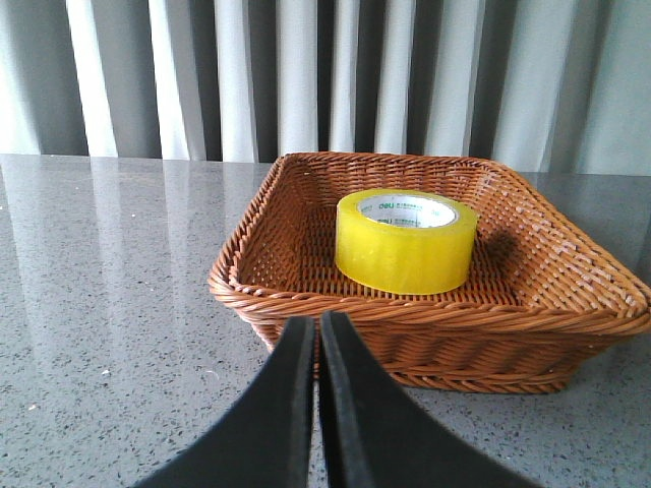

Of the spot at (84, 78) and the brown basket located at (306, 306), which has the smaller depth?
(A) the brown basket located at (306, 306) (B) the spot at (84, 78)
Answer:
A
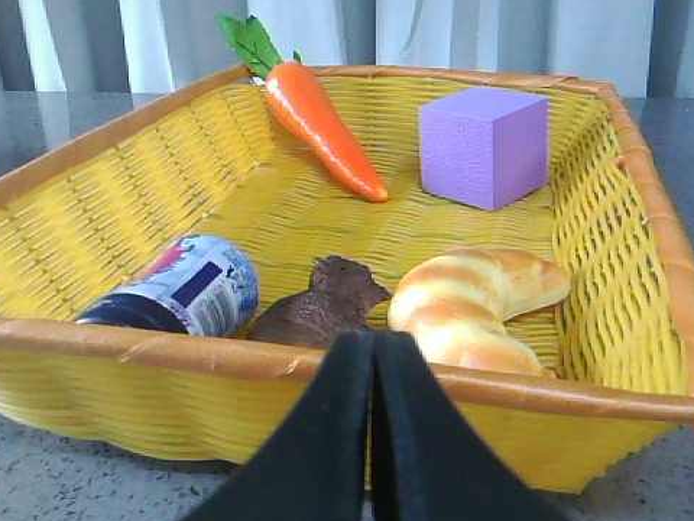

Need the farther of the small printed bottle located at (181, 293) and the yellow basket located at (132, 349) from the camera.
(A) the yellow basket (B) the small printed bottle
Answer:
B
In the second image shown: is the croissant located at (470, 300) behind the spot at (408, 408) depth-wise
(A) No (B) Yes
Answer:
B
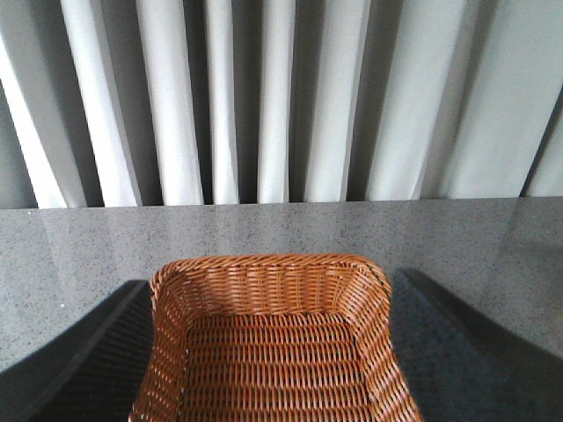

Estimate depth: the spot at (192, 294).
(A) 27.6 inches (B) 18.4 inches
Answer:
B
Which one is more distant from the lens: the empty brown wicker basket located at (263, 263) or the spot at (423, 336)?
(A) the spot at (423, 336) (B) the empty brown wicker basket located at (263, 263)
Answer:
B
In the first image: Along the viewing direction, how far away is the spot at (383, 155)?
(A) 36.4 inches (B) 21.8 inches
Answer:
B
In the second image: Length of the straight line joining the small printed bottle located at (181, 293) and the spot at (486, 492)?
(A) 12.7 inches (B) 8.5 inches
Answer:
B
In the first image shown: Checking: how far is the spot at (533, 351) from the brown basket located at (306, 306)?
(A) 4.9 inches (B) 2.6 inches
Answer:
A
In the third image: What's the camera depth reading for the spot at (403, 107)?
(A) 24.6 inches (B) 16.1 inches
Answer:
A
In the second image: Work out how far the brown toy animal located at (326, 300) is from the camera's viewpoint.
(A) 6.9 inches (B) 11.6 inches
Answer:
B
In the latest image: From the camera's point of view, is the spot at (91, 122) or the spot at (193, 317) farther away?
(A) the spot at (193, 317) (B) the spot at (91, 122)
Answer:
B
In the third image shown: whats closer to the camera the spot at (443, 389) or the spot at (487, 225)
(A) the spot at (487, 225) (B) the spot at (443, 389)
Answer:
B
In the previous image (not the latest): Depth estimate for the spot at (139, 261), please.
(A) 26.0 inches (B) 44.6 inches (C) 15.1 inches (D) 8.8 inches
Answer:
C
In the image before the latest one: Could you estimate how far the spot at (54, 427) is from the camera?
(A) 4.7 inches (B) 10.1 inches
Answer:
B
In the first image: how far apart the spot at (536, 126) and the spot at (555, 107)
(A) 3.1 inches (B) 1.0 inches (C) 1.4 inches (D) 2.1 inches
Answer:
C
